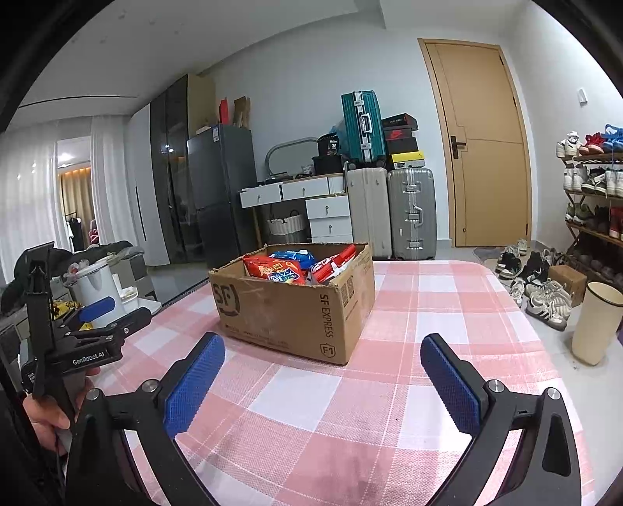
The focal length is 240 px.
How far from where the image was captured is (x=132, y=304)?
2.390ft

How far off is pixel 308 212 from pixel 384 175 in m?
0.73

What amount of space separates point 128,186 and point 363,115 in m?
3.27

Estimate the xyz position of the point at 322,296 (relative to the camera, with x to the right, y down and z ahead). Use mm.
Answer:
(0, 31, 251)

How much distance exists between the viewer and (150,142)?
222.1 centimetres

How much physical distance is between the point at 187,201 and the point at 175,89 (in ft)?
5.03

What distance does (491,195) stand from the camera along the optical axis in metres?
1.89

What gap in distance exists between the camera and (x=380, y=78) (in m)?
1.81

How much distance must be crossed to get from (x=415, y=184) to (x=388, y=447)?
6.097 ft

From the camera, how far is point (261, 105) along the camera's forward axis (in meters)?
2.20

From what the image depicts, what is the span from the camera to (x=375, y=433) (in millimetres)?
179

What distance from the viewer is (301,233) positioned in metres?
2.27

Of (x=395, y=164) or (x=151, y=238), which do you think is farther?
(x=151, y=238)

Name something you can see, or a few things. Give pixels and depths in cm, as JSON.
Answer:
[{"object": "box", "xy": [296, 308], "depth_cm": 27.1}]

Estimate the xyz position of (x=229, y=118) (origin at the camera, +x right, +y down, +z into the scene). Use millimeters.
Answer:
(-1060, -1716, 2209)

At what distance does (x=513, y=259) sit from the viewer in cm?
140.5

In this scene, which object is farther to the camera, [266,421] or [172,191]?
[172,191]

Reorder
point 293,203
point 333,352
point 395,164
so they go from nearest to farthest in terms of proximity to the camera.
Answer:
1. point 333,352
2. point 395,164
3. point 293,203
